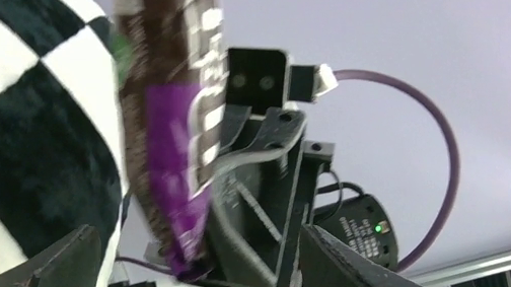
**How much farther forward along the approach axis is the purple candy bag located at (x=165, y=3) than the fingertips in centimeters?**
1.2 centimetres

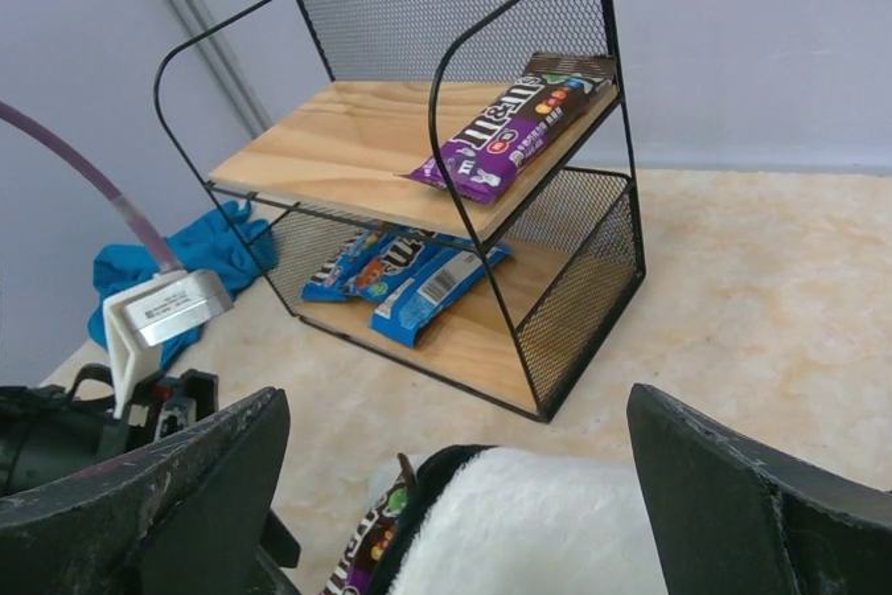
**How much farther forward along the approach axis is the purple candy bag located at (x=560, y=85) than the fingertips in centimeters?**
24.0 centimetres

